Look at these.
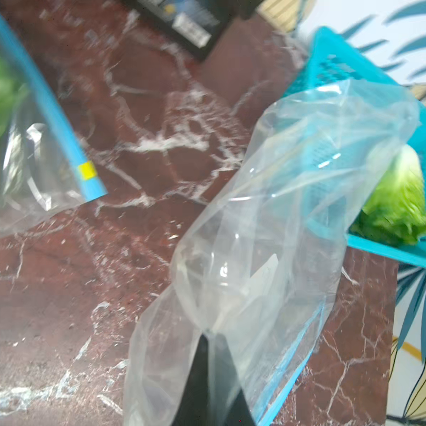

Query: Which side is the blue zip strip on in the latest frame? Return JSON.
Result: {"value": "left"}
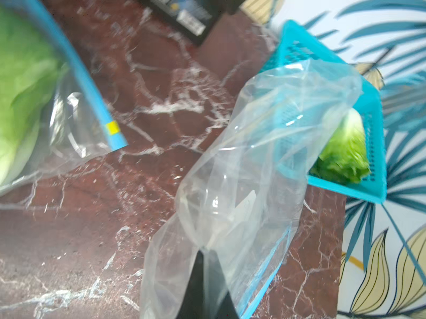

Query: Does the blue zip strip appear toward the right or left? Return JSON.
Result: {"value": "left"}
